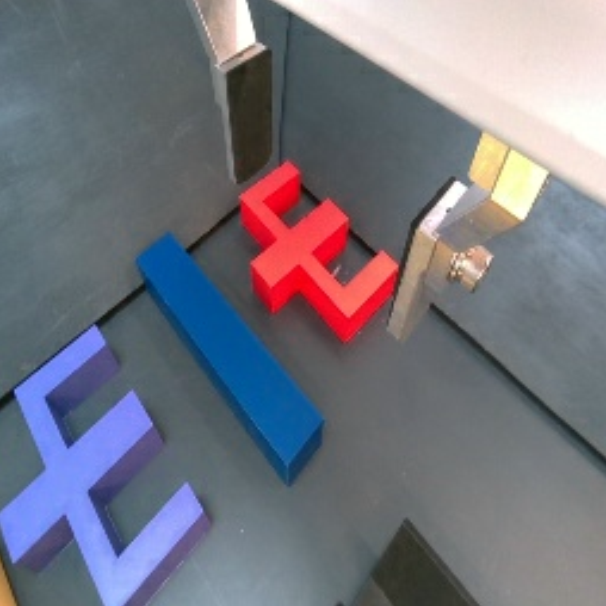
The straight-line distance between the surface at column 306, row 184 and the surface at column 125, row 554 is 12 in.
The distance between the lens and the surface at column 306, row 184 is 17 in.
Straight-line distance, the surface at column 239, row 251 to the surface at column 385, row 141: 7 in.
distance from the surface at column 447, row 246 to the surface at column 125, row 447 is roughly 10 in
